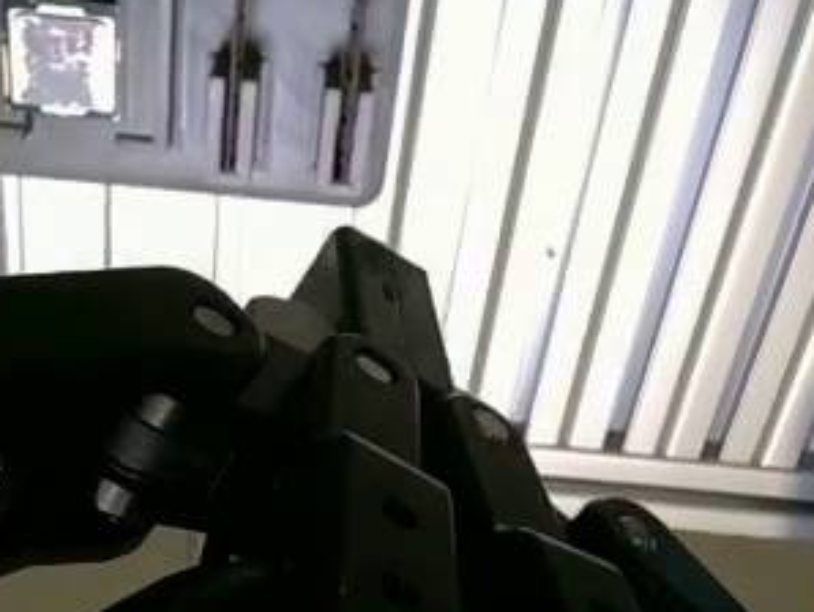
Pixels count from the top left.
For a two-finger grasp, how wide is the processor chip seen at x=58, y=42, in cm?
3.4cm

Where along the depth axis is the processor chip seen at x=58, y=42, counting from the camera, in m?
0.332m

